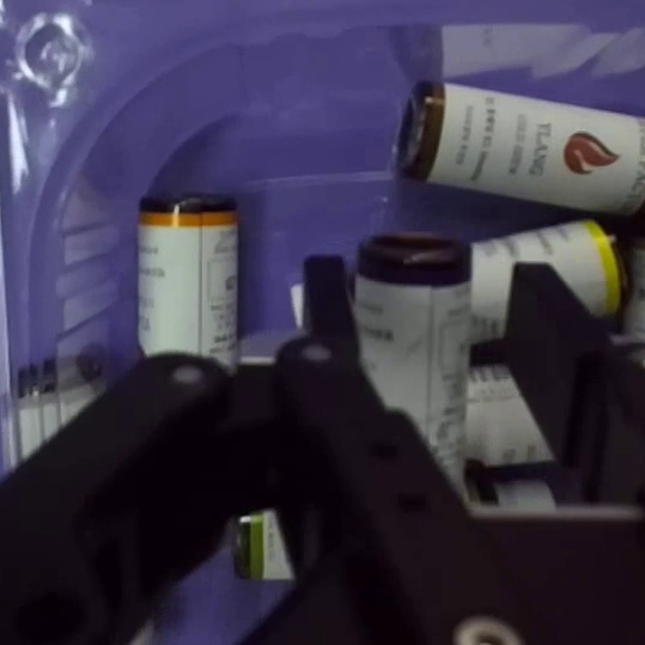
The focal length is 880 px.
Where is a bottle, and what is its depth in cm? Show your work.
Pixel: (500, 144)
Edges: (564, 206), (581, 108)
Apparent size = sqrt((581 - 564)**2 + (206 - 108)**2) = 99 px
Actual size ~ 2.3 cm
Depth = focal length * actual size / apparent size = 880 * 2.3 / 99 = 20.4 cm
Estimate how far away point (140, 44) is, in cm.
22.0
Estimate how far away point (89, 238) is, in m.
0.22
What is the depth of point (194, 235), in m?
0.20
